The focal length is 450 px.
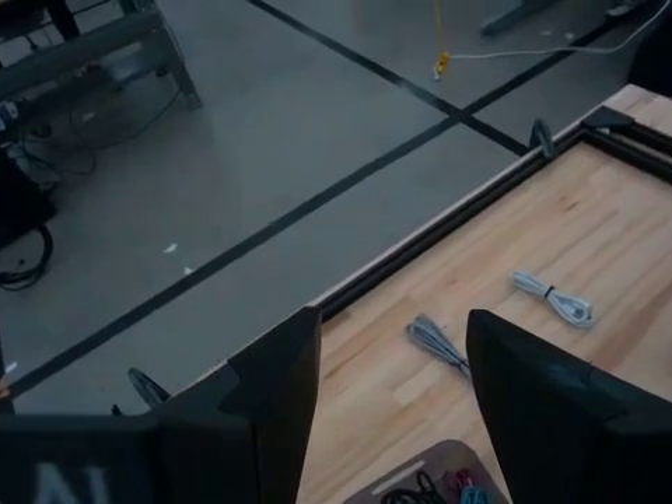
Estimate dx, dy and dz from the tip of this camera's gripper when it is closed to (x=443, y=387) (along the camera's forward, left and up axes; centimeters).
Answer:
(41.3, -10.9, -13.8)

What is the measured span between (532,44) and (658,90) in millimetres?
797

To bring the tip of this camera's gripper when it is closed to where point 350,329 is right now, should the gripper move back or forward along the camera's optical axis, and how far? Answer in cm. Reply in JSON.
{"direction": "forward", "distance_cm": 48.7}

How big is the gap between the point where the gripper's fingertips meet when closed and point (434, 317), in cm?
49.1

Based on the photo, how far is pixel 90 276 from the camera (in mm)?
1985

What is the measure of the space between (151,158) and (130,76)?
64.4cm

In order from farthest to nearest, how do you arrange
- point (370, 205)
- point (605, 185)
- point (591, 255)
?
point (370, 205) → point (605, 185) → point (591, 255)

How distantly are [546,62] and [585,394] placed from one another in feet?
9.060

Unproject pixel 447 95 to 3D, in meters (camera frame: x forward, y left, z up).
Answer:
(2.338, -0.582, 0.814)

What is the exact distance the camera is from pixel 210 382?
7.0 centimetres

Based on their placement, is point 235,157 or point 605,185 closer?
point 605,185

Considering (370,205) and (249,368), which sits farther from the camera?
(370,205)

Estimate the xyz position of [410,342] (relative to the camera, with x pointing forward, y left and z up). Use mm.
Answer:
(566, -95, -114)

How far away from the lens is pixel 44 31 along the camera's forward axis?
2.637 metres

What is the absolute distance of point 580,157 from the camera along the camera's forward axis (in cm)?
71.3

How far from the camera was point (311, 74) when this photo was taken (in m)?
2.721

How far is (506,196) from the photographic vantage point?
2.261 ft

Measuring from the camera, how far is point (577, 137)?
73.1 cm

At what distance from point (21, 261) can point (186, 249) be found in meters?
0.802

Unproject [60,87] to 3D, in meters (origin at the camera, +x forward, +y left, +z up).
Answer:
(2.552, 1.503, 0.901)

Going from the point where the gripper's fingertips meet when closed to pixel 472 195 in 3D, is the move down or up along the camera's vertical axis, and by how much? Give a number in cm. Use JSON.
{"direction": "up", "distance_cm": 10.7}

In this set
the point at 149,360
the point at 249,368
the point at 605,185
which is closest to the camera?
the point at 249,368

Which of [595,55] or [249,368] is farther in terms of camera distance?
[595,55]

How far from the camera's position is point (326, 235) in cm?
186.6

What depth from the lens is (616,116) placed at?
72.6cm

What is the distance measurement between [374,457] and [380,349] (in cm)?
12.9

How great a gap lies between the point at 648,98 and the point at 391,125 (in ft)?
5.142
